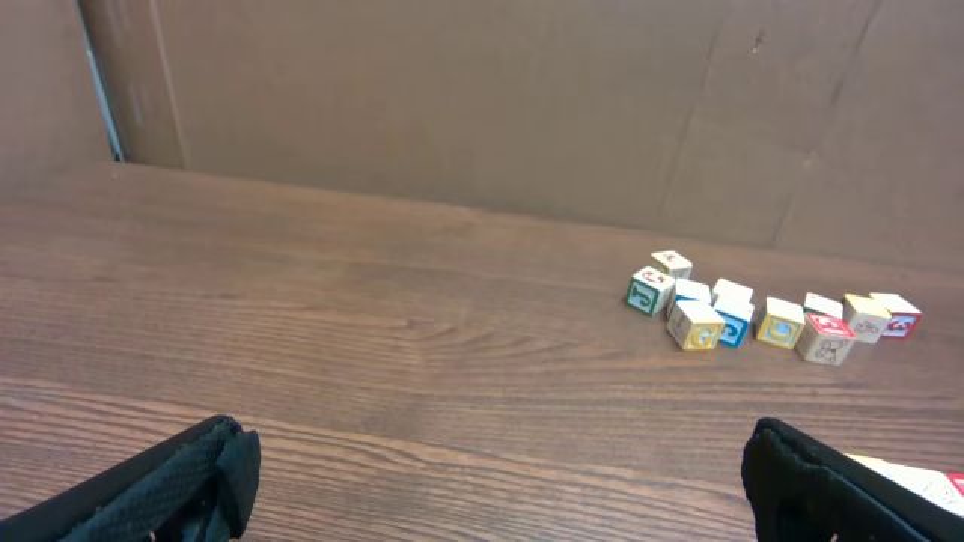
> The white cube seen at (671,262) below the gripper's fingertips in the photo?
No
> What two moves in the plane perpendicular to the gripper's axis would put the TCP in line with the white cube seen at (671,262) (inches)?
Right: 7.2in and down: 5.1in
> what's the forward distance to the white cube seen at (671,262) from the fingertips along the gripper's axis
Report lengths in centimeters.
Approx. 36.3cm
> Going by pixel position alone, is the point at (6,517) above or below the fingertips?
Below
